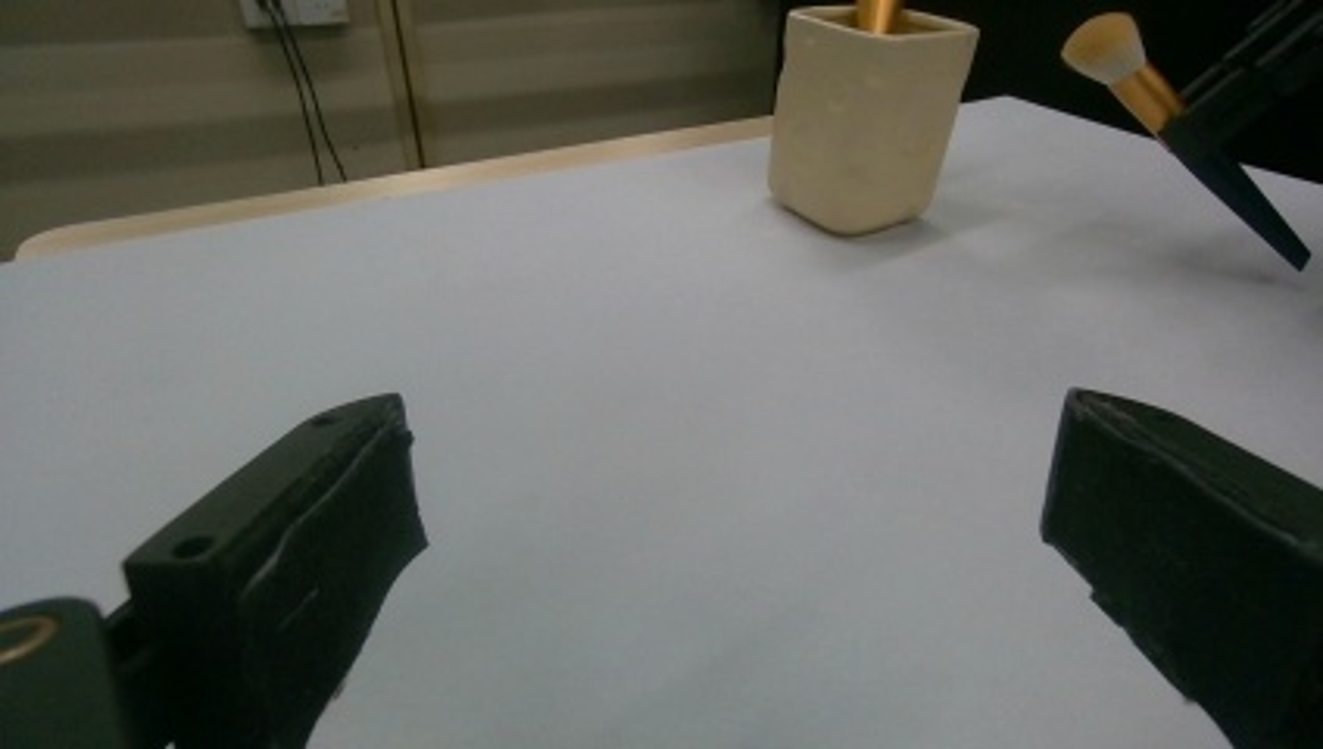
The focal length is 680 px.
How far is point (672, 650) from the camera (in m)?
0.184
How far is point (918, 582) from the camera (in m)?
0.205
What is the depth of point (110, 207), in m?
1.195
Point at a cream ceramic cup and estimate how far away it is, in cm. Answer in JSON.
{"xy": [868, 85], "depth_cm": 33.8}
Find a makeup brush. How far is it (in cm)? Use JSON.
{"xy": [1106, 48], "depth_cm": 33.4}
